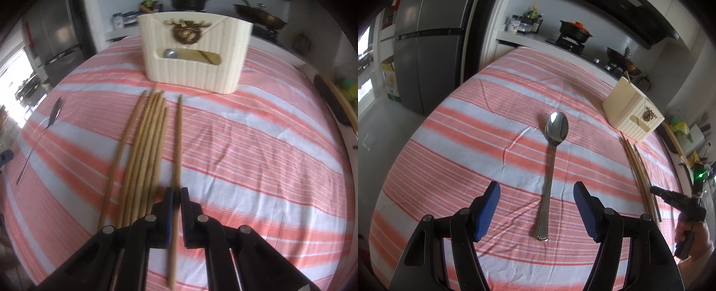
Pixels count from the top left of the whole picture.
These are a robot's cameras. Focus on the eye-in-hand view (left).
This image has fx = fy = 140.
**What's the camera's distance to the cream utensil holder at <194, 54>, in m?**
approx. 0.148m

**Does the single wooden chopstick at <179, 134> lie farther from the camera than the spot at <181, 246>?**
yep

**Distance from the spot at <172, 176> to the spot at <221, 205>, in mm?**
approx. 55mm

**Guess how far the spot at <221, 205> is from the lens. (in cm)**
approx. 11.8cm

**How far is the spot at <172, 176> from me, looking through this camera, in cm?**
approx. 13.3cm

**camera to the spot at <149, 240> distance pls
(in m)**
approx. 0.063m

